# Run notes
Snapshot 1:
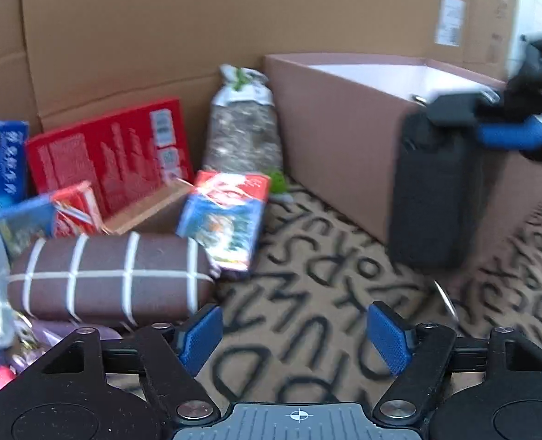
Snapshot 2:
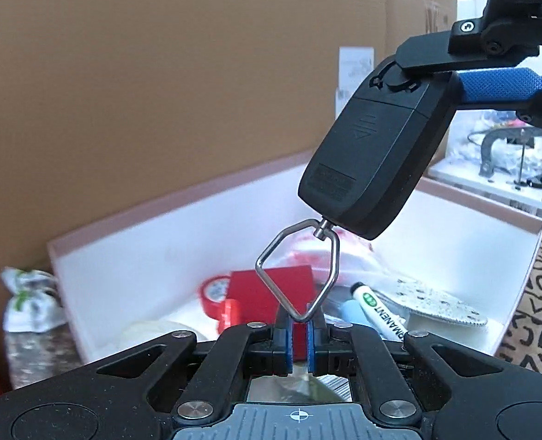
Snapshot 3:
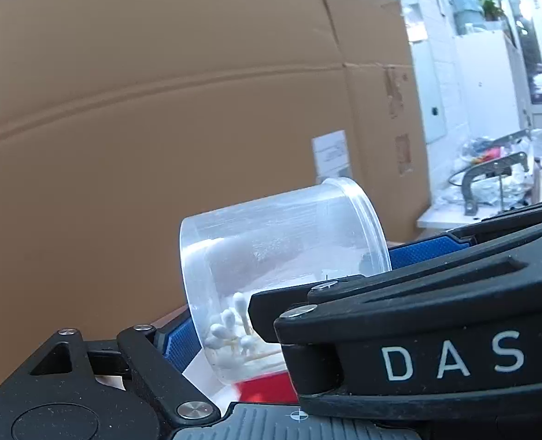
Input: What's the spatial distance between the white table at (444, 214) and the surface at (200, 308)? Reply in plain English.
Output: Measured in 3D, the distance from the white table at (444, 214) to the surface at (200, 308) is 70.6 cm.
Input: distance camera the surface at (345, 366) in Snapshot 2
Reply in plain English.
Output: Seen from the camera, the surface at (345, 366) in Snapshot 2 lies at a depth of 9.4 cm.
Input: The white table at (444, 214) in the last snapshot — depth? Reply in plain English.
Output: The white table at (444, 214) in the last snapshot lies at roughly 69.8 cm from the camera.
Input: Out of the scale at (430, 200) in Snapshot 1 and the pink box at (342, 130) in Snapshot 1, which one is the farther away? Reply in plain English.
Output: As for the scale at (430, 200) in Snapshot 1 and the pink box at (342, 130) in Snapshot 1, the farther away is the pink box.
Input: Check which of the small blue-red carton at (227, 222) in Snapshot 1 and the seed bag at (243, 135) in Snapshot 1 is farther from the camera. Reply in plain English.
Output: Between the small blue-red carton at (227, 222) in Snapshot 1 and the seed bag at (243, 135) in Snapshot 1, the object deeper in the scene is the seed bag.
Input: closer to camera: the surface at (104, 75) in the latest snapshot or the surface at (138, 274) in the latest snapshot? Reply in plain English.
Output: Out of the surface at (104, 75) in the latest snapshot and the surface at (138, 274) in the latest snapshot, closest to the camera is the surface at (104, 75) in the latest snapshot.
